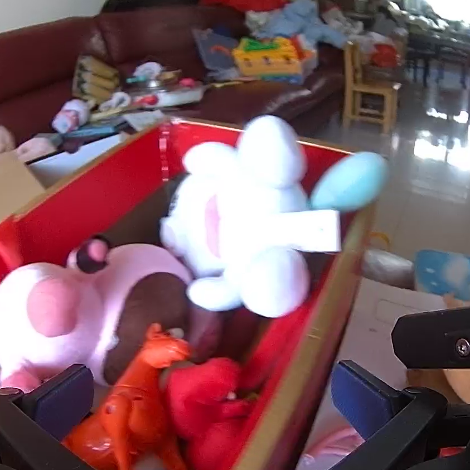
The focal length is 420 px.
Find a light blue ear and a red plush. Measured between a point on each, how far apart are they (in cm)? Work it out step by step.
Light blue ear: at (353, 182), depth: about 30.7 cm
Red plush: at (208, 416), depth: about 29.4 cm
Offset across the image: about 20.9 cm
Depth offset = 30.7 - 29.4 = 1.3 cm
Total distance = sqrt(offset across the image^2 + depth offset^2) = sqrt(20.9^2 + 1.3^2) = 20.9 cm
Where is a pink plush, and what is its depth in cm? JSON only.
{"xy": [34, 308], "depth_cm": 25.6}
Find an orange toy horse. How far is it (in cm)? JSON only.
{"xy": [130, 424], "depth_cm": 27.1}
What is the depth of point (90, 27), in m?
1.604
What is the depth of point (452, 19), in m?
3.835
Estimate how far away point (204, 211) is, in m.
0.350
